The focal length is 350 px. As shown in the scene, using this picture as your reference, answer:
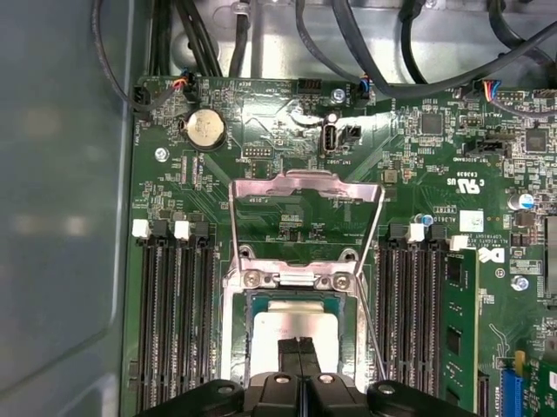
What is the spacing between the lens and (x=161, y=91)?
0.615 feet

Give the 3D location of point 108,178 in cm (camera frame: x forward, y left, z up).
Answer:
(16.7, 8.2, 1.6)

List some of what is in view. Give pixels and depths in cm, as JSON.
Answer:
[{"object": "cpu", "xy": [277, 328], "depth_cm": 17.4}, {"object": "open socket", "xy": [233, 324], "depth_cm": 18.0}]

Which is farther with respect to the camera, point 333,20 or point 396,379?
point 333,20

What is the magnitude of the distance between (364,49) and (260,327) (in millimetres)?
137

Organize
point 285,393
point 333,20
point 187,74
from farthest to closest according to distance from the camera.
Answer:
1. point 333,20
2. point 187,74
3. point 285,393

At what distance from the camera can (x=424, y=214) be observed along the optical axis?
0.185 m

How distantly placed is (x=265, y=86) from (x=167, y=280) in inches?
4.58

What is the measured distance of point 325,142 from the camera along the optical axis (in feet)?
0.578

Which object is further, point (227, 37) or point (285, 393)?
point (227, 37)

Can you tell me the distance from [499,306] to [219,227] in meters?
0.156

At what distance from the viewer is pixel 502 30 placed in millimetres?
178

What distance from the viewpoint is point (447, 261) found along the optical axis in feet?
0.572

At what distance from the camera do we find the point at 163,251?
179 mm

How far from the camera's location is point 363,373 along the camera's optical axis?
179mm

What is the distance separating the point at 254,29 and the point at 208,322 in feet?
0.557

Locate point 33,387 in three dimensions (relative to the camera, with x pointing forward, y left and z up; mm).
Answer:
(119, 84, -61)

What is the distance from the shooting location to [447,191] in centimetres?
18.6
